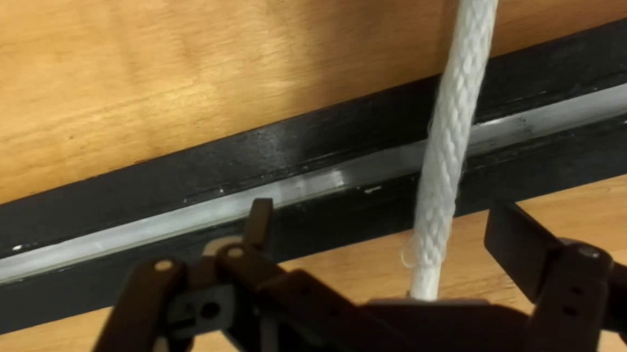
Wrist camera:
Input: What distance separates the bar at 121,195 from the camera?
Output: Estimated at 20.0 cm.
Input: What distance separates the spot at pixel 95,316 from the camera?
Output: Estimated at 27.8 cm.
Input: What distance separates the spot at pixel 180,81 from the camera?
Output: Estimated at 24.4 cm.
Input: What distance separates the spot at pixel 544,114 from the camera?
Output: Estimated at 18.4 cm.
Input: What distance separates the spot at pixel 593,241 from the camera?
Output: Estimated at 25.0 cm.
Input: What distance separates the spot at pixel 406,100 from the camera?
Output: Estimated at 18.5 cm.
